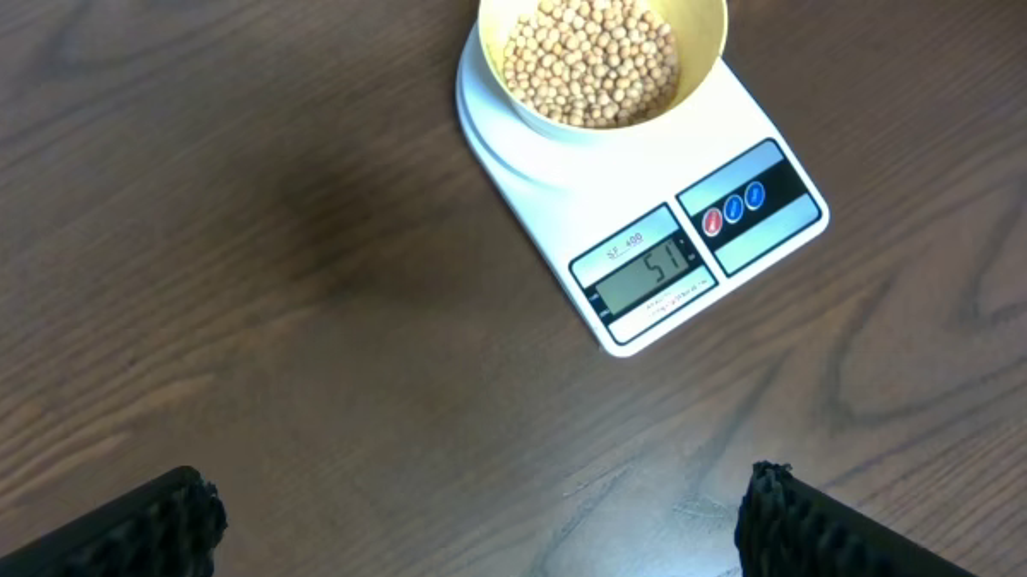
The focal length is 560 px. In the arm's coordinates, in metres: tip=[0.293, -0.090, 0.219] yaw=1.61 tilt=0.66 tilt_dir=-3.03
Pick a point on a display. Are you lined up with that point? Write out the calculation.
Display: at (659, 264)
Spot straight below the gripper: (504, 449)
Offset right in the picture ≈ 0.087 m
Offset up in the picture ≈ 0.102 m
Picture right, in the arm's axes = (cos(yaw), sin(yaw)) = (cos(1.61), sin(1.61)) = (-0.039, 0.999)
Picture up, in the arm's axes = (-sin(yaw), cos(yaw)) = (-0.999, -0.039)
Move = offset right × picture right + offset up × picture up = 0.087 × (-0.039, 0.999) + 0.102 × (-0.999, -0.039) = (-0.105, 0.083) m
Target = tip + move = (0.293, -0.090) + (-0.105, 0.083) = (0.188, -0.007) m
Distance to move = √((-0.105)² + 0.083²) = 0.134 m
Lined up (within 0.02 m)? 0.134 ≥ 0.02, so no
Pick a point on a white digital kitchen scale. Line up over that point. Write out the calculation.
White digital kitchen scale: at (659, 216)
Spot straight below the gripper: (504, 449)
Offset right in the picture ≈ 0.088 m
Offset up in the picture ≈ 0.129 m
Picture right, in the arm's axes = (cos(yaw), sin(yaw)) = (cos(1.61), sin(1.61)) = (-0.039, 0.999)
Picture up, in the arm's axes = (-sin(yaw), cos(yaw)) = (-0.999, -0.039)
Move = offset right × picture right + offset up × picture up = 0.088 × (-0.039, 0.999) + 0.129 × (-0.999, -0.039) = (-0.132, 0.083) m
Target = tip + move = (0.293, -0.090) + (-0.132, 0.083) = (0.161, -0.007) m
Distance to move = √((-0.132)² + 0.083²) = 0.156 m
Lined up before moving (within 0.02 m)? 0.156 ≥ 0.02, so no
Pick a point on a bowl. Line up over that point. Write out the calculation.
Bowl: at (694, 59)
Spot straight below the gripper: (504, 449)
Offset right in the picture ≈ 0.100 m
Offset up in the picture ≈ 0.200 m
Picture right, in the arm's axes = (cos(yaw), sin(yaw)) = (cos(1.61), sin(1.61)) = (-0.039, 0.999)
Picture up, in the arm's axes = (-sin(yaw), cos(yaw)) = (-0.999, -0.039)
Move = offset right × picture right + offset up × picture up = 0.100 × (-0.039, 0.999) + 0.200 × (-0.999, -0.039) = (-0.204, 0.092) m
Target = tip + move = (0.293, -0.090) + (-0.204, 0.092) = (0.089, 0.002) m
Distance to move = √((-0.204)² + 0.092²) = 0.224 m
Lined up before moving (within 0.02 m)? 0.224 ≥ 0.02, so no
